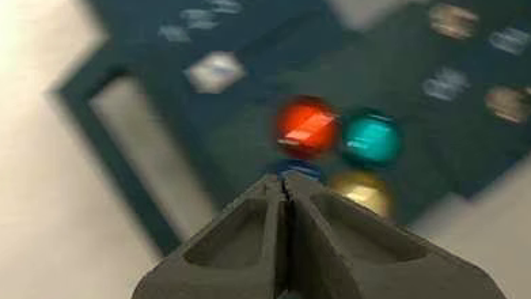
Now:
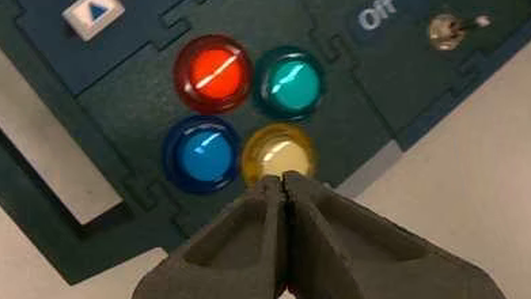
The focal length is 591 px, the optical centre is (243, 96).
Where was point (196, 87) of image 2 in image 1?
[291, 137]
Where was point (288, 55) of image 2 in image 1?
[368, 115]
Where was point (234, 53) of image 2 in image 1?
[324, 111]
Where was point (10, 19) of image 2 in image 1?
[154, 75]
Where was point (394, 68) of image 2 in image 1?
[461, 132]
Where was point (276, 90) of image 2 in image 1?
[358, 144]
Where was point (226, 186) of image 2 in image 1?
hidden
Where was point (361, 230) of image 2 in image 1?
on the gripper
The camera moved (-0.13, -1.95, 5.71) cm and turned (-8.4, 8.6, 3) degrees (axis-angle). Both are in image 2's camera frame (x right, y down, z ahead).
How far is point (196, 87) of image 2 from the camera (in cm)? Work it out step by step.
In image 1: (291, 137)
Lens distortion: small
With the camera's turn undone = (291, 137) rotated by (8.4, -8.6, -3) degrees = (202, 50)
Parallax in y = 50 - 87 = -37 px
Pixels from centre = 50 - 96 = -46 px
Depth = (focal length * move down - pixels from centre * move ahead) / parallax = (591 * (-1.95) - (-46) * 5.71) / (-37) = (-1152.45 - (-262.66)) / (-37) = -889.79 / (-37) = 24.0 cm
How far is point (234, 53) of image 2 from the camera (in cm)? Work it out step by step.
In image 1: (324, 111)
Lens distortion: small
With the camera's turn undone = (324, 111) rotated by (8.4, -8.6, -3) degrees = (233, 22)
Parallax in y = 22 - 53 = -31 px
Pixels from centre = 22 - 96 = -74 px
Depth = (focal length * move down - pixels from centre * move ahead) / parallax = (591 * (-1.95) - (-74) * 5.71) / (-31) = (-1152.45 - (-422.54)) / (-31) = -729.91 / (-31) = 23.5 cm
